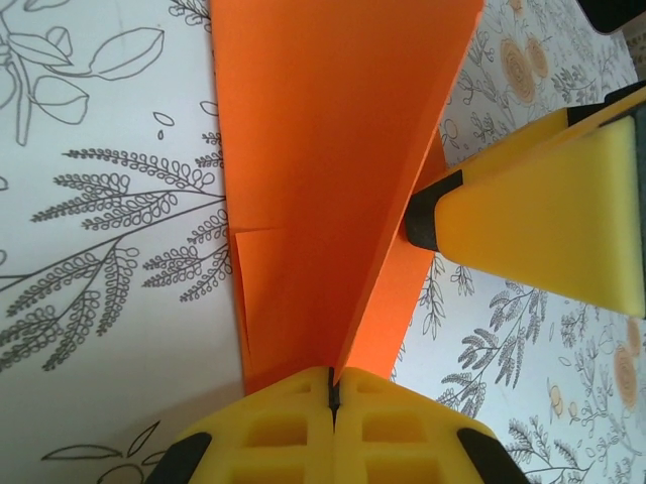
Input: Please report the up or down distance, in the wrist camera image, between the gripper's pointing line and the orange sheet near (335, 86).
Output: 6 cm up
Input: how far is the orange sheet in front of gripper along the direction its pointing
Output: 3 cm
